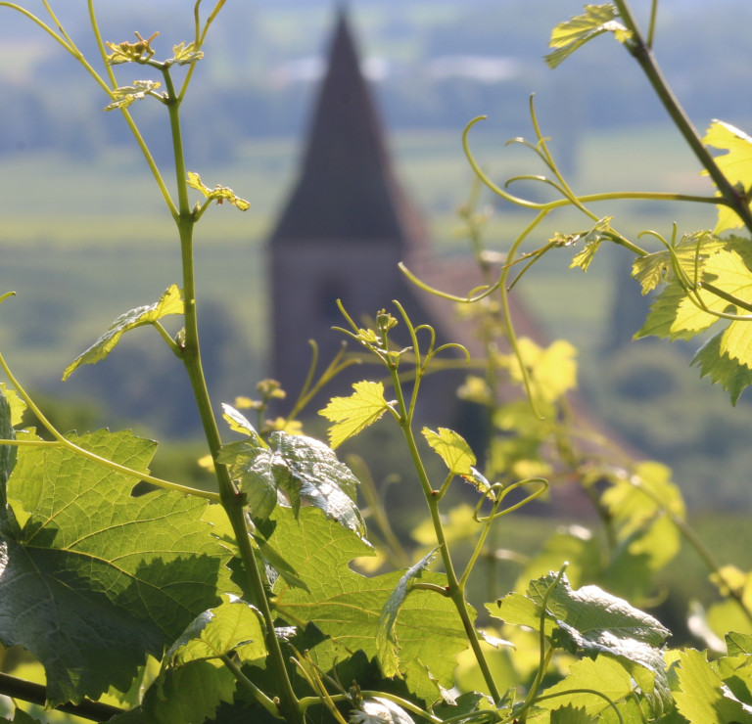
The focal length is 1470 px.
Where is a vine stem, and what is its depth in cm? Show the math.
Pixel: (437, 523)
Endpoints: (390, 359), (495, 700)
Span in pixels = √((495 - 390)² + (700 - 359)²) = 357 px
True span ≈ 21.4 cm
Distance = focal length · true span / span in pixels = 1470 · 21.4 / 357 = 88.1 cm
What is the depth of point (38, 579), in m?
0.91
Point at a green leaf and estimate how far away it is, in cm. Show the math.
Pixel: (365, 602)
Endpoints: (273, 533), (453, 670)
Span in pixels = √((453 - 273)² + (670 - 533)²) = 226 px
True span ≈ 14.9 cm
Distance = focal length · true span / span in pixels = 1470 · 14.9 / 226 = 96.9 cm
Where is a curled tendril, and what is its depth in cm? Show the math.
Pixel: (505, 491)
Endpoints: (473, 513), (547, 480)
Span in pixels = √((547 - 473)² + (513 - 480)²) = 81 px
True span ≈ 5.0 cm
Distance = focal length · true span / span in pixels = 1470 · 5.0 / 81 = 90.7 cm
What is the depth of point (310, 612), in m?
0.97
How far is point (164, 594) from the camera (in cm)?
92.9
